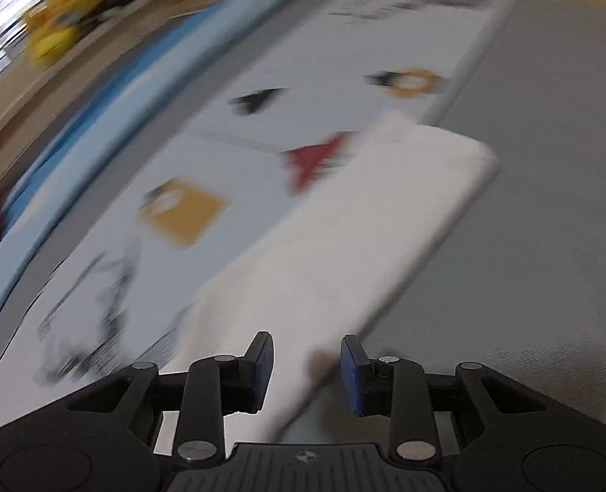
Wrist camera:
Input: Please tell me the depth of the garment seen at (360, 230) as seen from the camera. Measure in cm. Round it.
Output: 26 cm
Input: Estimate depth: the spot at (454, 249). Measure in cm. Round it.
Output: 22 cm
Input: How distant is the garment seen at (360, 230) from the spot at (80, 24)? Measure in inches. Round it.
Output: 48 in
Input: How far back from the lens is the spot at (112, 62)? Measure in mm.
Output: 964 mm
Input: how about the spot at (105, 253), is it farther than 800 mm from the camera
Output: No
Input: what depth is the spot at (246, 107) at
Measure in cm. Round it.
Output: 42 cm
